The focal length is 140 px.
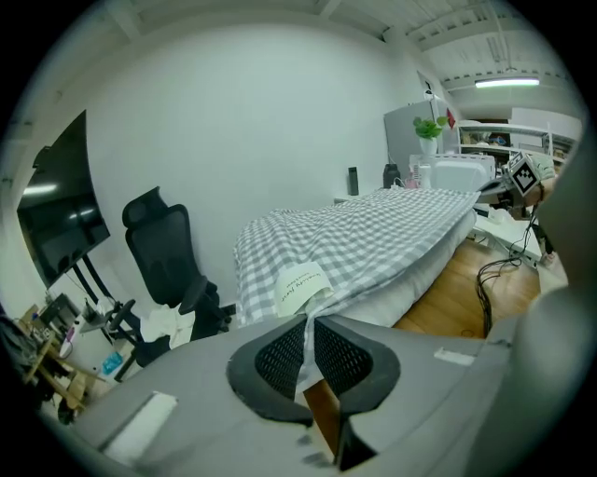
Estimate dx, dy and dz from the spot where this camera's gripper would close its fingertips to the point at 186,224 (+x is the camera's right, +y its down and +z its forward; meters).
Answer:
(-0.662, -0.148, 0.550)

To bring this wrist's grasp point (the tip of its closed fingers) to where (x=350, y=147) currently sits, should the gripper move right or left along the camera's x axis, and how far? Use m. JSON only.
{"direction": "right", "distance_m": 0.382}

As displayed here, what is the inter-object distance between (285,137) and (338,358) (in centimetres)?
107.5

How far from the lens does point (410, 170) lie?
52.1cm

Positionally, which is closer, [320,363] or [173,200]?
[320,363]

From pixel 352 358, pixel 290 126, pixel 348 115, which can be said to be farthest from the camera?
pixel 348 115

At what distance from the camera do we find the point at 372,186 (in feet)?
3.901

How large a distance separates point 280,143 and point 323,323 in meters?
1.026

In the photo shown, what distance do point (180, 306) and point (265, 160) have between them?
35.84 inches

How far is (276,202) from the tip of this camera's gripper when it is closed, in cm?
91.9

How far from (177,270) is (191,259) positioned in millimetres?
125

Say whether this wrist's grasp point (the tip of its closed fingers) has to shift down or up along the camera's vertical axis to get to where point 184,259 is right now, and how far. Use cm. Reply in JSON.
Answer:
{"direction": "down", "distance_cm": 5.6}

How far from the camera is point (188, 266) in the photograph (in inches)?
27.44

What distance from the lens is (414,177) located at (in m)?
0.514

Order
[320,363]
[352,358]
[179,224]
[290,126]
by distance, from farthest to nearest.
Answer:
[290,126], [179,224], [320,363], [352,358]

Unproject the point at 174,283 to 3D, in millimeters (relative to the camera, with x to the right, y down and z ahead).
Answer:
(-790, 268, 678)

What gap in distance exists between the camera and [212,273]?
3.130 feet

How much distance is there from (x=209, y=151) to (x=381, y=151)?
1.394 metres

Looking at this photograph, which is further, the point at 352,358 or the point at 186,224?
the point at 186,224

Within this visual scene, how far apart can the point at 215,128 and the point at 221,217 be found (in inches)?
22.75

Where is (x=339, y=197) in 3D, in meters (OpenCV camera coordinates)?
(0.289, -0.336, 1.054)

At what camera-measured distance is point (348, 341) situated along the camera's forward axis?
6.6 cm

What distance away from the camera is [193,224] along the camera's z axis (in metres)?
0.796

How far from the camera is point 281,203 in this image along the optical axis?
3.162ft

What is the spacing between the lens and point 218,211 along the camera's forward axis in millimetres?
834

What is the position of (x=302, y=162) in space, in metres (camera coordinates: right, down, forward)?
(0.004, -0.553, 0.915)

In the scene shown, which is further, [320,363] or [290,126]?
[290,126]
